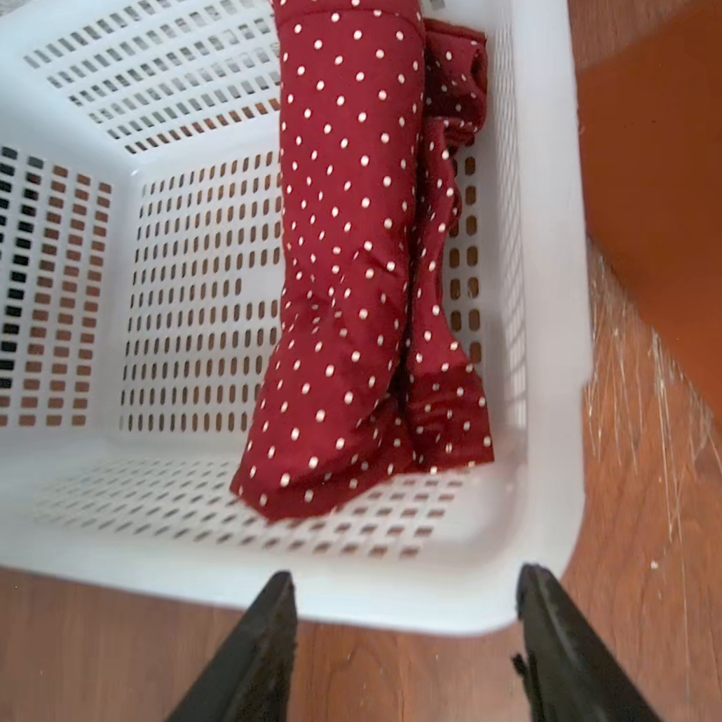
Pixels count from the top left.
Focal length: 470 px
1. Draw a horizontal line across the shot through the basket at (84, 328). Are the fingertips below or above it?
below
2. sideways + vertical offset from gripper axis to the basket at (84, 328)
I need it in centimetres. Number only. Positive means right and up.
-22.6, -4.8
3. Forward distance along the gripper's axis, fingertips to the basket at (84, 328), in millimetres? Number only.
217
